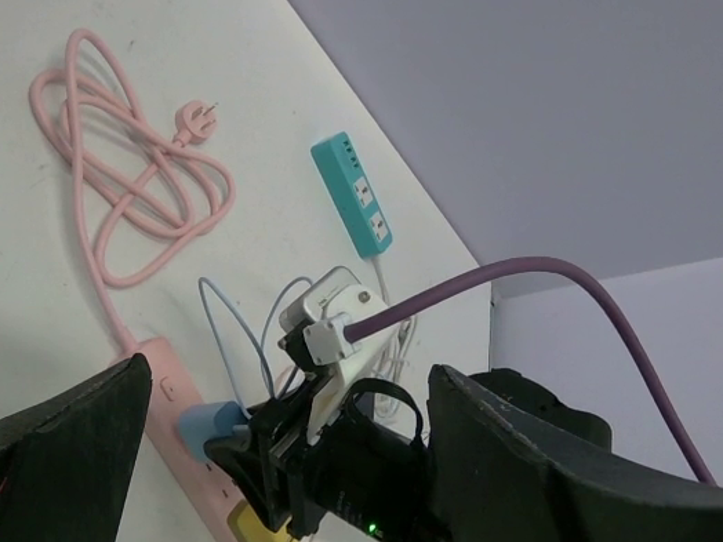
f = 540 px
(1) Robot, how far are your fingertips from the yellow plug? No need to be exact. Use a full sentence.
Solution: Measured from the fingertips, the yellow plug is 31 cm away.
